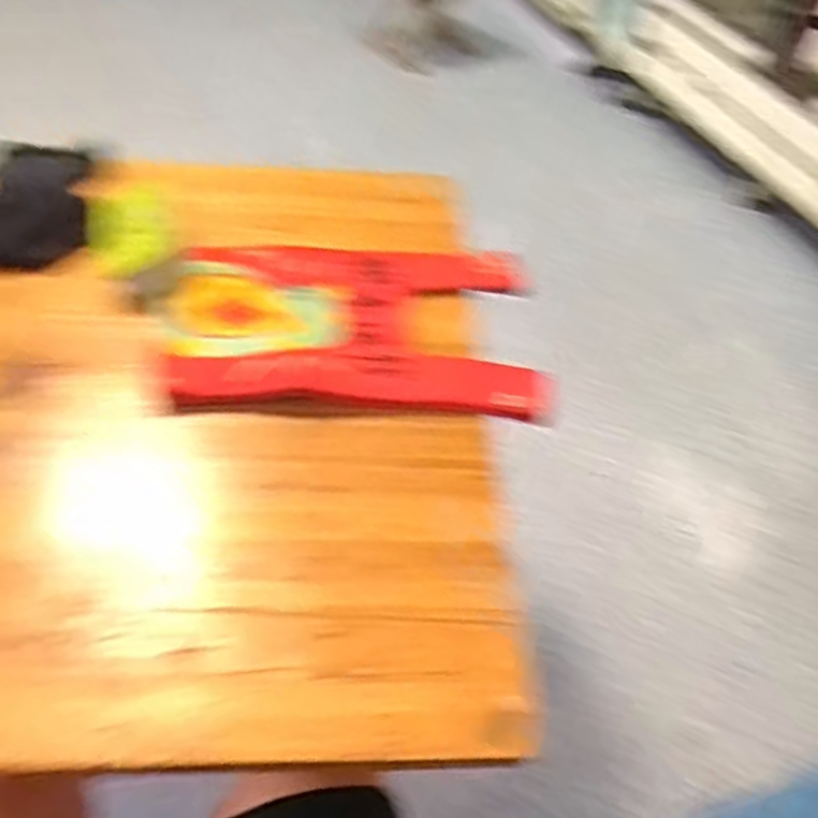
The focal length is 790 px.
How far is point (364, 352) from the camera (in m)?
0.719
